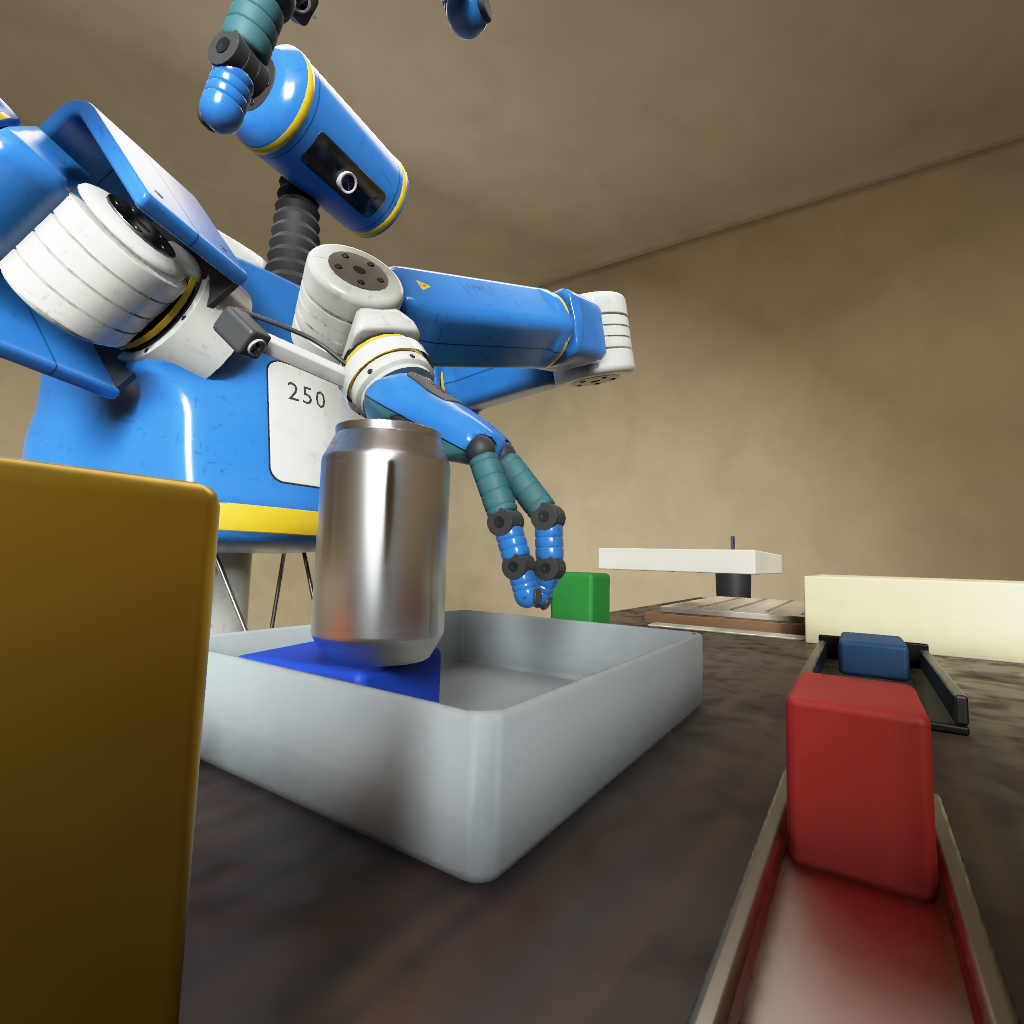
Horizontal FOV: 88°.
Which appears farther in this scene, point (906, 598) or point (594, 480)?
point (594, 480)

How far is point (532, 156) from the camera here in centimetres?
278.8

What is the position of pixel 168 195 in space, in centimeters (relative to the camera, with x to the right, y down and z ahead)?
(-27.4, -25.3, 41.9)

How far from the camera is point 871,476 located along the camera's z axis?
279.0 cm

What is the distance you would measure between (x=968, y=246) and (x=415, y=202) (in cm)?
299.2

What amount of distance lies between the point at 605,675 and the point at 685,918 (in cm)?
9.2

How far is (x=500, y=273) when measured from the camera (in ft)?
12.908

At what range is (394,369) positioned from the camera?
1.116ft

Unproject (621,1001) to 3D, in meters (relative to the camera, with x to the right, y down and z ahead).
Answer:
(0.024, 0.109, 0.117)

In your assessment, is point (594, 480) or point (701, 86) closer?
point (701, 86)

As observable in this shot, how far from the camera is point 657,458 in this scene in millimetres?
3445

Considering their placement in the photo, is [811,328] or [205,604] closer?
[205,604]

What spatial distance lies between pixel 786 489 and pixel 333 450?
10.600 feet

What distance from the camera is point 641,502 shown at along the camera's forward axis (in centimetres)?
347.7

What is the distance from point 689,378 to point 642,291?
74.3cm

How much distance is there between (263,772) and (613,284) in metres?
4.015

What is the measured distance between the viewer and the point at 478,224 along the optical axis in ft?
11.045

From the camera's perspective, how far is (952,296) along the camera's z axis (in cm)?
267.2

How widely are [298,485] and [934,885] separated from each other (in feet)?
1.819

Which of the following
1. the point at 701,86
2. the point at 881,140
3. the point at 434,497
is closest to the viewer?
the point at 434,497

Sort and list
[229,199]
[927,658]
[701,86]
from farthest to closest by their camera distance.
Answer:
1. [229,199]
2. [701,86]
3. [927,658]

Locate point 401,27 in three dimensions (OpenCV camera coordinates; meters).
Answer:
(-0.449, -1.969, 2.129)

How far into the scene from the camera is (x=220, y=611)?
0.688 metres
